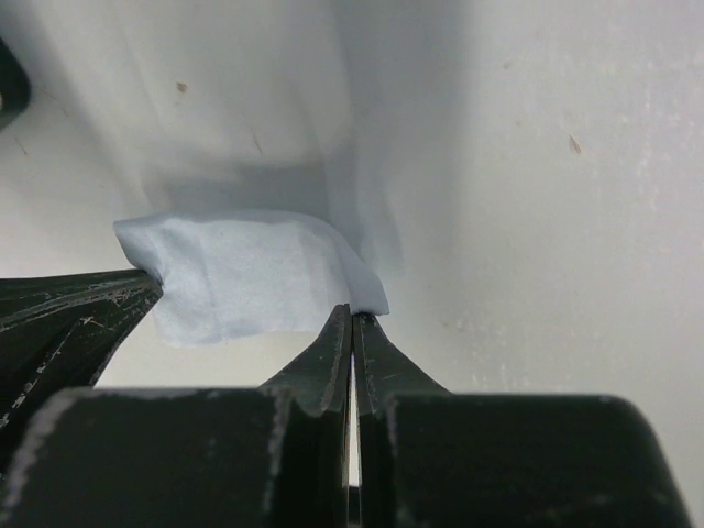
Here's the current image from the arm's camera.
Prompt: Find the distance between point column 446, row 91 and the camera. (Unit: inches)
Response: approx. 5.6 in

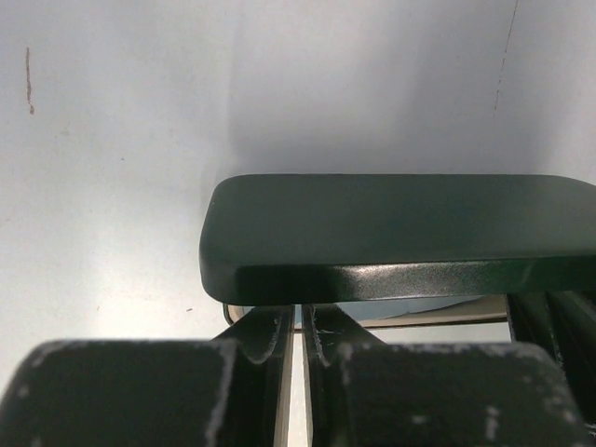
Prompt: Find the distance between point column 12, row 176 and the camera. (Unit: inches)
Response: approx. 6.3 in

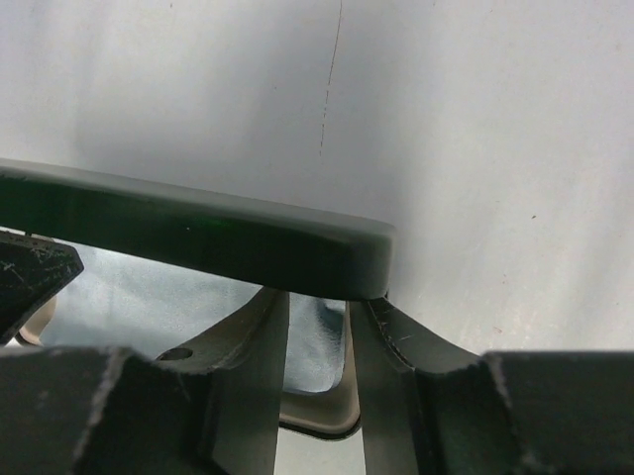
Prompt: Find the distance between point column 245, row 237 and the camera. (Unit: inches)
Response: approx. 3.6 in

